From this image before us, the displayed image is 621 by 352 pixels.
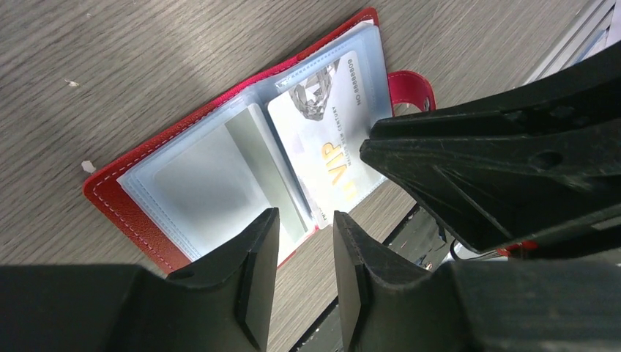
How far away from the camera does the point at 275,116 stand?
0.140 meters

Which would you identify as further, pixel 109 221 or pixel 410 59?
pixel 410 59

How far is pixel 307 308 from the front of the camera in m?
0.230

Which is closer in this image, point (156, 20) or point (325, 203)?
point (156, 20)

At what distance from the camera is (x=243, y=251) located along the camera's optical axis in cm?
9.2

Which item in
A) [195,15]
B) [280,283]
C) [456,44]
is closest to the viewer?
[195,15]

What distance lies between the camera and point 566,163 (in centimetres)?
10.8

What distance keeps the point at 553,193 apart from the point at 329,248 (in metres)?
0.134

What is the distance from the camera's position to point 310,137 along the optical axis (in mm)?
155

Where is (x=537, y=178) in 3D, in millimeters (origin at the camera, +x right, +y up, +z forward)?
(92, -1, 126)

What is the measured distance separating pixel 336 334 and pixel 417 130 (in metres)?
0.195

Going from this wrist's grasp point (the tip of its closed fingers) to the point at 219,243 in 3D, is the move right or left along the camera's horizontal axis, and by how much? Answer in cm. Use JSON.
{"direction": "left", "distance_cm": 4.0}

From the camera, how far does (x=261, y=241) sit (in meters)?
0.101

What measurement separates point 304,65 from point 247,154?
4.7cm

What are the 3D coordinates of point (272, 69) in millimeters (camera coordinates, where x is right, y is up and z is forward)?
(-17, 48, 141)

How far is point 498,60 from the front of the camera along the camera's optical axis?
27.9 centimetres

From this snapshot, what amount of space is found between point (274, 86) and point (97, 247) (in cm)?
9.8

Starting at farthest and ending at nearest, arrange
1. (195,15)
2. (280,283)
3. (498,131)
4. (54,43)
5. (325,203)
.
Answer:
(280,283)
(325,203)
(498,131)
(195,15)
(54,43)

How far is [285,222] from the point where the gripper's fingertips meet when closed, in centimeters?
2.6

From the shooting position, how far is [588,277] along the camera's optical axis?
3.3 centimetres

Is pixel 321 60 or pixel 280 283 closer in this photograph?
pixel 321 60

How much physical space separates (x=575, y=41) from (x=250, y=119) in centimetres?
45.1

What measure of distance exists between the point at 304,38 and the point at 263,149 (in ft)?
0.187

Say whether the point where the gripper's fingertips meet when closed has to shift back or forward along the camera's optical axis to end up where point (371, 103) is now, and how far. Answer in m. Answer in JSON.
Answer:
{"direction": "forward", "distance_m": 0.022}

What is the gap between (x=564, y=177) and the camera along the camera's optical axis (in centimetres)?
11.0

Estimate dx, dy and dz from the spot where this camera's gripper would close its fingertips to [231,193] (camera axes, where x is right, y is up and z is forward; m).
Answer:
(-0.033, 0.011, -0.005)

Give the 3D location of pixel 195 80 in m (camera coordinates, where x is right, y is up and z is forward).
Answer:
(-0.046, 0.039, 0.126)
